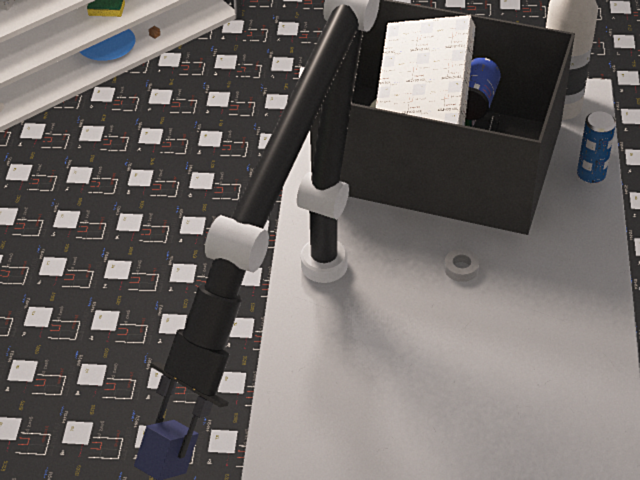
Find the distance between the can at (x=596, y=147) and the camera. Tell me briefly.
=> Looks like 241cm.
Find the depth of the spot at (x=602, y=31). Tell me briefly.
=> Around 400cm.
What is the distance between the camera and the book at (x=427, y=68)? Tell me briefly.
=> That's 239cm.
Check: the spot at (x=377, y=183) nearer than 300cm to camera? Answer yes or no.
=> yes
Need to know the nearer one: the block at (x=164, y=450) or the spot at (x=583, y=302). Tell me briefly.
=> The block at (x=164, y=450).
